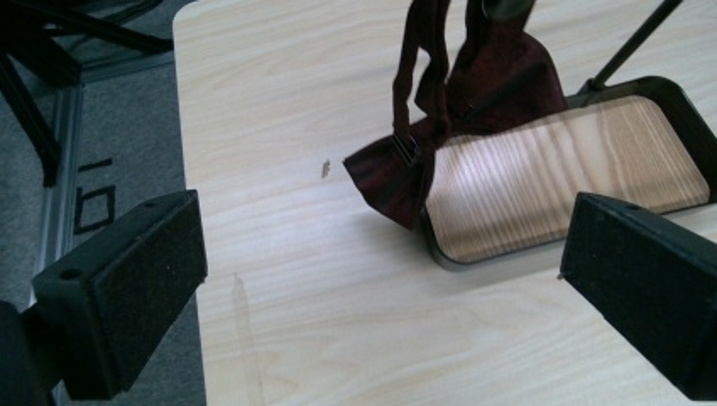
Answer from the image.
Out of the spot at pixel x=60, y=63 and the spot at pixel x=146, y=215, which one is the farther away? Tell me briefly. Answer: The spot at pixel x=60, y=63, it's more distant.
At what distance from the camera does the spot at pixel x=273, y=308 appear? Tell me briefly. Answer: 25.3 cm or so.
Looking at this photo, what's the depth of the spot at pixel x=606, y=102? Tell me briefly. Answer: About 27.8 cm from the camera.
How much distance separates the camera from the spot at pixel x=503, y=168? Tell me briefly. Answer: The spot at pixel x=503, y=168 sits about 26.8 cm away.
